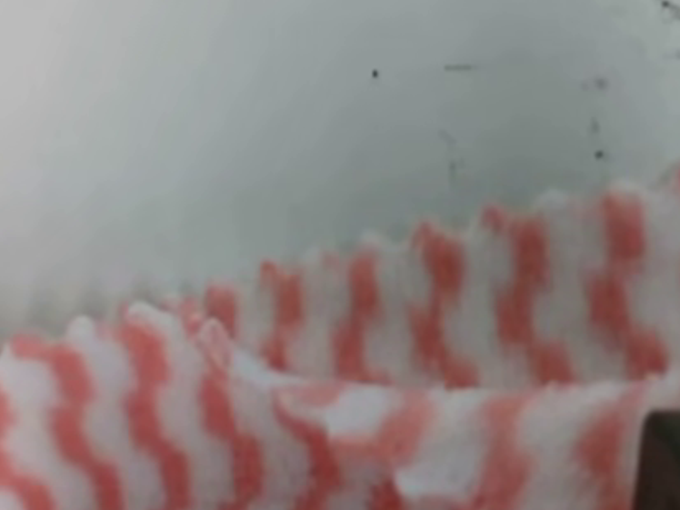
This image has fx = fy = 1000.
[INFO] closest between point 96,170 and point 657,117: Point 657,117
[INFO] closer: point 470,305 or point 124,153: Point 470,305
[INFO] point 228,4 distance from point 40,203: 5.7 cm
